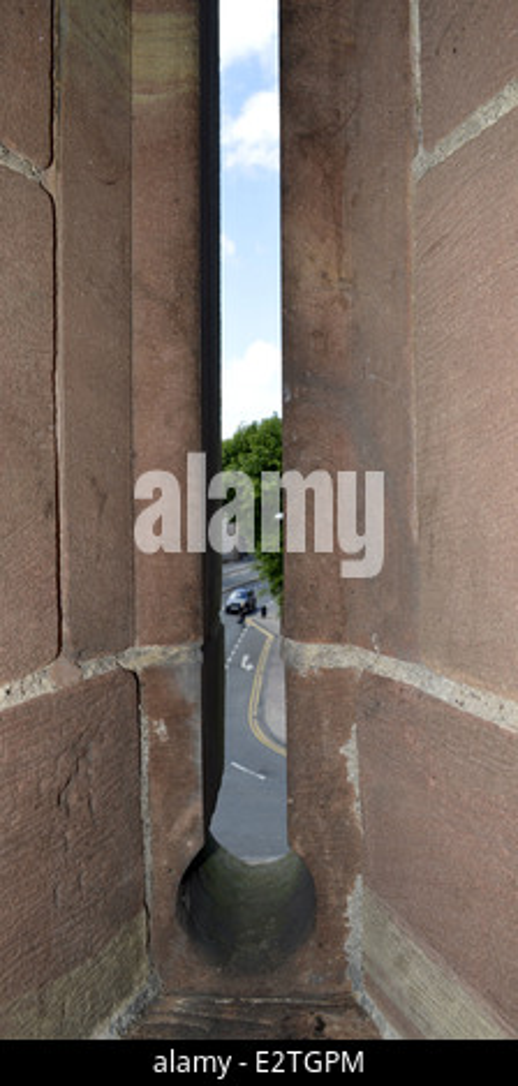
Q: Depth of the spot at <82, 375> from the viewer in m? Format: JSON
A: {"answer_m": 1.19}
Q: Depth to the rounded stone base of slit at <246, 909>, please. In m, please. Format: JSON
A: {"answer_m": 1.28}
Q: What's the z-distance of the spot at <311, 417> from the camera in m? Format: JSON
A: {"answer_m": 1.23}
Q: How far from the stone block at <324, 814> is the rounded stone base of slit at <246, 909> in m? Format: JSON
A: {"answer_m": 0.18}
